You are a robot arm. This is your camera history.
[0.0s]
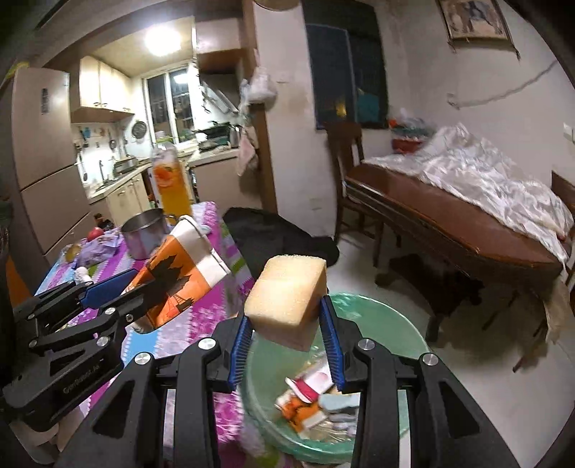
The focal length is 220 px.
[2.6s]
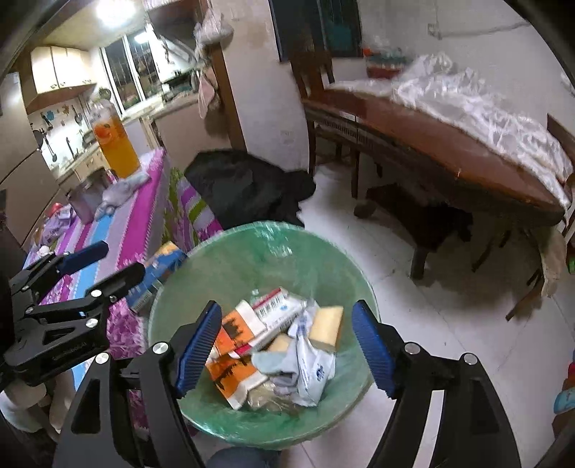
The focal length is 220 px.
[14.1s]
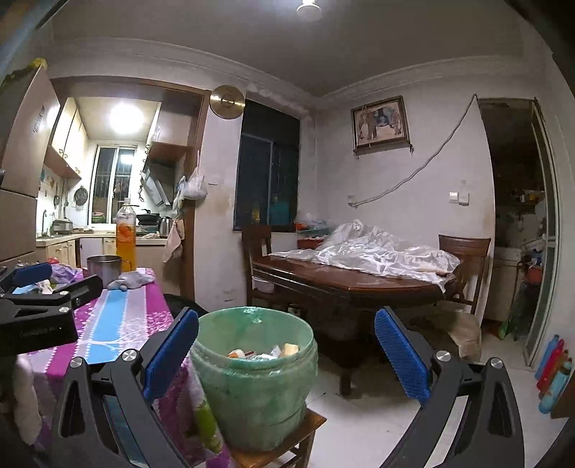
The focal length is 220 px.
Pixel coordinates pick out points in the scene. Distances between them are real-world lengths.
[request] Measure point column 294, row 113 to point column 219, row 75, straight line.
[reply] 104.6 cm
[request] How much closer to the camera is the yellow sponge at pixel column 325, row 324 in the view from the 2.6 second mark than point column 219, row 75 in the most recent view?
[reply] 133.8 cm
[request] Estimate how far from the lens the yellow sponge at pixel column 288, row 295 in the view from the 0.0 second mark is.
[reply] 9.8 cm
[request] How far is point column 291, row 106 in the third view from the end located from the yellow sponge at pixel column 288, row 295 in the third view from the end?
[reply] 153.1 cm
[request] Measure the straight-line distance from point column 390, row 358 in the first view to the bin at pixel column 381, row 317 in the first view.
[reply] 27.7 cm
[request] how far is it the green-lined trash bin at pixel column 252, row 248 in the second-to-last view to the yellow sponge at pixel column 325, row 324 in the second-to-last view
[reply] 13.5 cm
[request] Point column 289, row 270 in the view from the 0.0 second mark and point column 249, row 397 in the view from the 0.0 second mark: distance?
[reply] 20.4 cm
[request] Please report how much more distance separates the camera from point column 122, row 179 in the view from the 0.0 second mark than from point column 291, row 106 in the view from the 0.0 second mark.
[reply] 42.2 cm
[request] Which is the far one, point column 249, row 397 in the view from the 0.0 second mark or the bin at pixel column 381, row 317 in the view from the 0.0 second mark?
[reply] The bin at pixel column 381, row 317 in the view from the 0.0 second mark
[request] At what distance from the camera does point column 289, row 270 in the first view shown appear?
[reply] 10.8 cm
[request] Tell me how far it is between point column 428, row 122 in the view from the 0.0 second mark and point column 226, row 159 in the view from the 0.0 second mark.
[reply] 165.2 cm
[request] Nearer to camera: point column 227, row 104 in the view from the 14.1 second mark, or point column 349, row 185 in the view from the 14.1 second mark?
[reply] Point column 227, row 104 in the view from the 14.1 second mark
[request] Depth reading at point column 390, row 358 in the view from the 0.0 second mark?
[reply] 6.6 cm
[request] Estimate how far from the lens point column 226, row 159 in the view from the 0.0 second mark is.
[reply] 157.2 cm
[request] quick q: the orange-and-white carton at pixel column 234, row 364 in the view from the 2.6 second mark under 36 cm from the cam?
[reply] Yes
